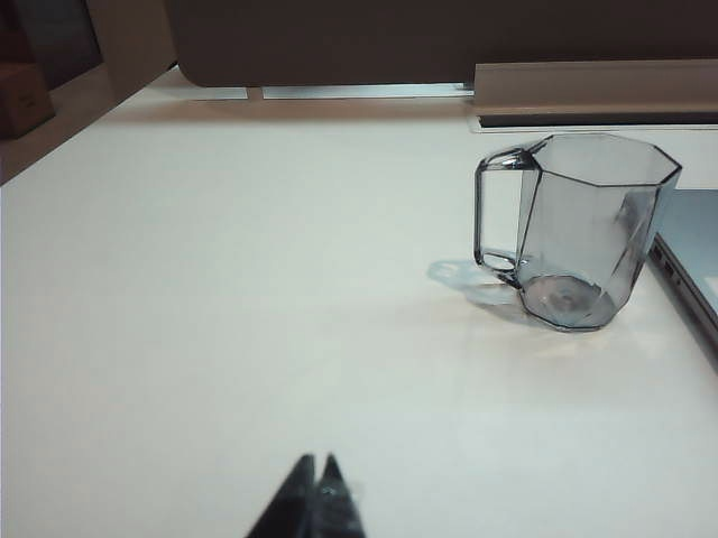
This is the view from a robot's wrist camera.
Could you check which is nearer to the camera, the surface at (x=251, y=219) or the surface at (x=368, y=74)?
The surface at (x=251, y=219) is the nearer one.
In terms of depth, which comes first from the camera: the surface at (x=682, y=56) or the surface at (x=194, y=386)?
Closer: the surface at (x=194, y=386)
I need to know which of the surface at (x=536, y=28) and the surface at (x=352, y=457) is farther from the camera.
The surface at (x=536, y=28), I'd say.
